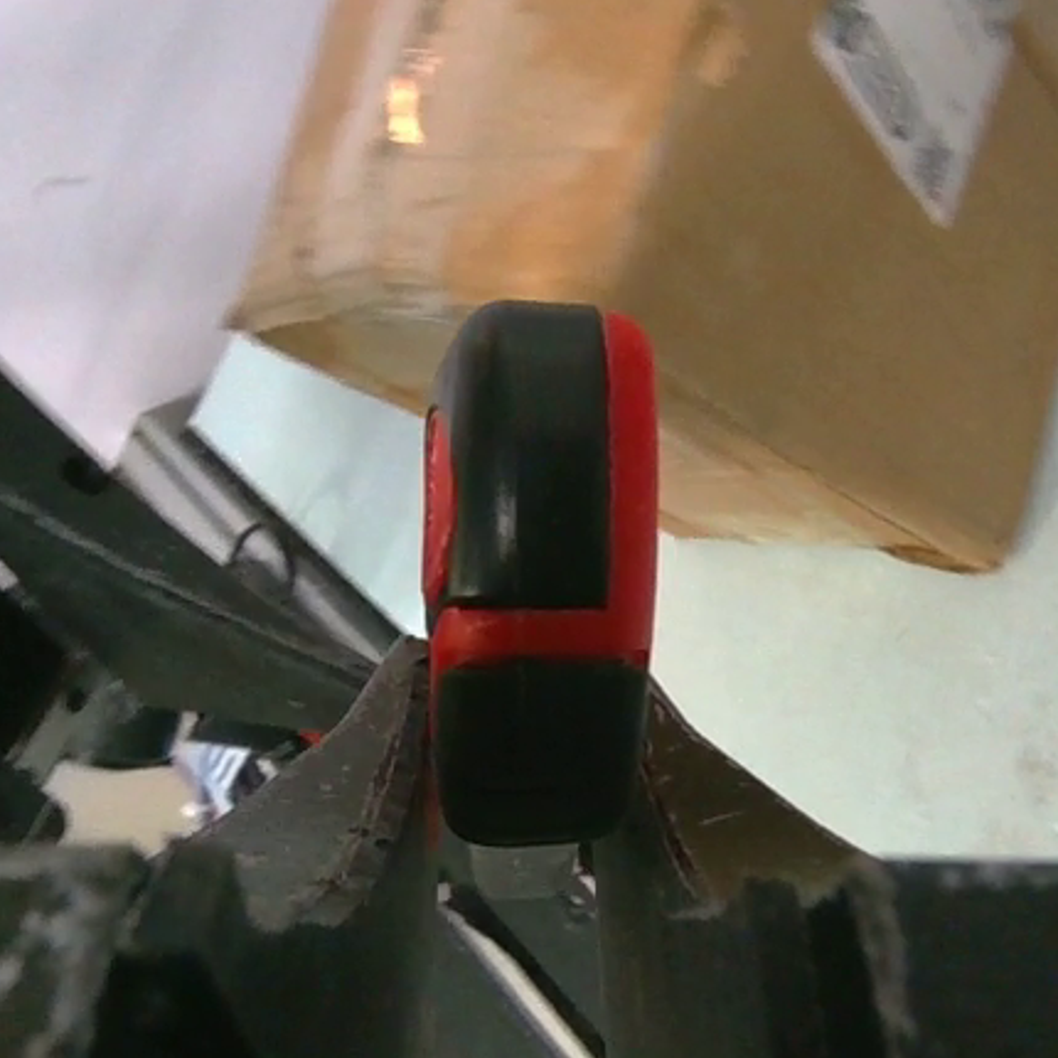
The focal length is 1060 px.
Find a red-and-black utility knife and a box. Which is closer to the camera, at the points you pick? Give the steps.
Red-and-black utility knife: pixel (542, 461), depth ≈ 7.8 cm
Box: pixel (759, 143), depth ≈ 21.3 cm
Comparison: 7.8 < 21.3
Closer: red-and-black utility knife
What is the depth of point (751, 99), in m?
0.209
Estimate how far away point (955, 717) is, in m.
0.331
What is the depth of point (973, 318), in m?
0.291
